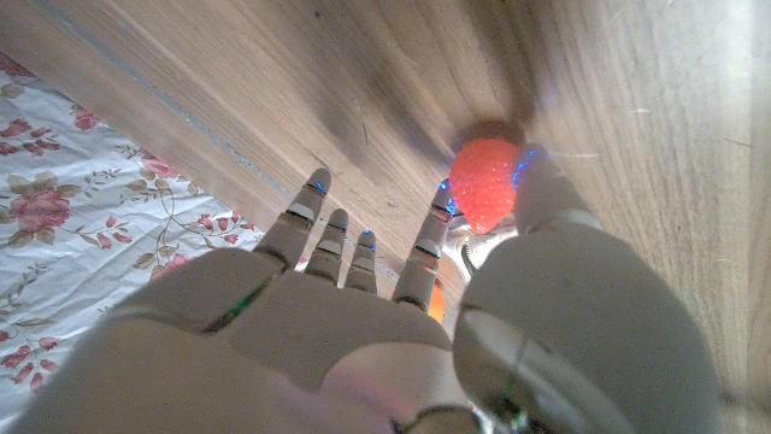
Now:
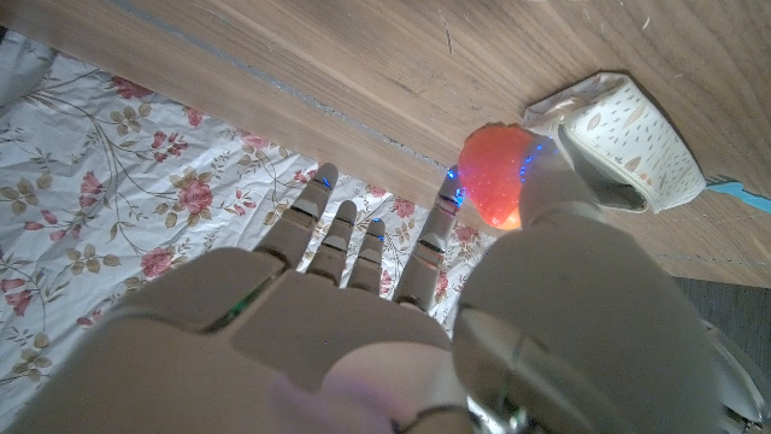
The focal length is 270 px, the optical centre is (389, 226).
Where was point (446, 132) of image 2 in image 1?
[363, 218]
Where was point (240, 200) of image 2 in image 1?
[110, 230]
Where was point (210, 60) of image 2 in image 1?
[107, 65]
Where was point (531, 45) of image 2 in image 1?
[441, 163]
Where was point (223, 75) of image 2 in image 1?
[123, 86]
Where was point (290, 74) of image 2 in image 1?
[201, 110]
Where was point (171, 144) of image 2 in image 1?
[34, 139]
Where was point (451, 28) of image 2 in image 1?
[366, 121]
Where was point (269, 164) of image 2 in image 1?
[169, 198]
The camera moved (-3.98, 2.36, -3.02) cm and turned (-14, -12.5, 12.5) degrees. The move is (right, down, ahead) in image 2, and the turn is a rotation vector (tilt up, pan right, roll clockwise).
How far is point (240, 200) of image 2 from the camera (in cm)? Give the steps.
Match in image 1: (110, 230)
Lens distortion: small
Without the rotation = (110, 230) rotated by (14, 12.5, -12.5) degrees = (210, 214)
Shift in x = 210 - 240 = -30 px
Pixels from centre = 210 - 389 = -179 px
Depth = (focal length * move right - pixels from centre * move ahead) / shift = (270 * (-3.98) - (-179) * (-3.02)) / (-30) = (-1074.6 - 540.58) / (-30) = -1615.18 / (-30) = 53.8 cm
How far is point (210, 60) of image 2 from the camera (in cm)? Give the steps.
Match in image 1: (107, 65)
Lens distortion: small, but non-square pixels can throw off triangulation
Estimated depth ≈ 31.9 cm
